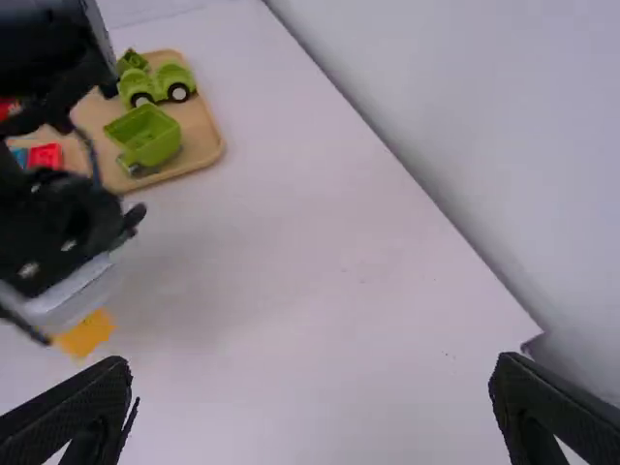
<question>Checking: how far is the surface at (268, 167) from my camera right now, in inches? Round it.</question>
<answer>18 in</answer>
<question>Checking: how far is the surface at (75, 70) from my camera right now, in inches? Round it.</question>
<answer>7 in</answer>
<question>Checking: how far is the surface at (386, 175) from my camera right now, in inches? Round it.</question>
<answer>17 in</answer>
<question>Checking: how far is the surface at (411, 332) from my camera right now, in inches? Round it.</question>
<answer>13 in</answer>
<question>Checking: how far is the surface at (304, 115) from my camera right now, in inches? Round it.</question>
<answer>20 in</answer>
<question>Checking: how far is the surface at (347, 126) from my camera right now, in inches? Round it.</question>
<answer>19 in</answer>
